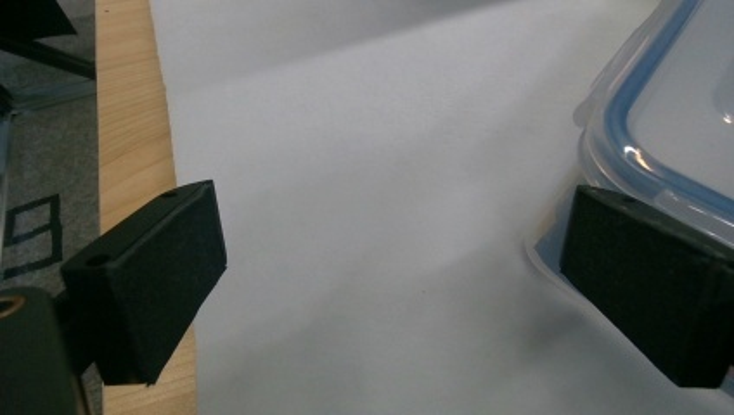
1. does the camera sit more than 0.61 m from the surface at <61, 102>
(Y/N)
Y
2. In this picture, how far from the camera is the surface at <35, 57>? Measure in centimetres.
101.4 cm
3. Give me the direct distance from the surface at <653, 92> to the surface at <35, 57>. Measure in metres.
1.377 m
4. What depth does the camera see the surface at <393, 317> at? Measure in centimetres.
13.2 cm
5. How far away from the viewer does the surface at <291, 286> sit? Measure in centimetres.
13.8 cm
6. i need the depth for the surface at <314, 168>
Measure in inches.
6.5 in
